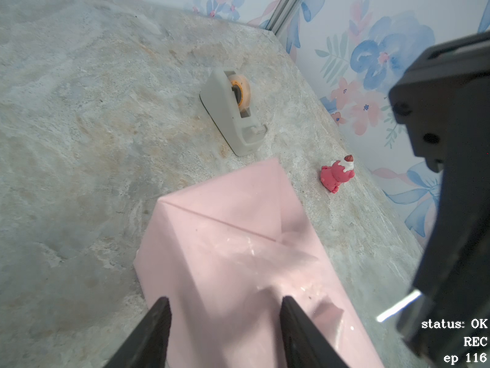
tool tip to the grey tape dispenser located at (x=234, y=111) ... 24.4 cm
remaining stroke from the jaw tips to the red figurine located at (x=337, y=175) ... 26.7 cm
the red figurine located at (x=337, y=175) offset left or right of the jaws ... right 19.1 cm
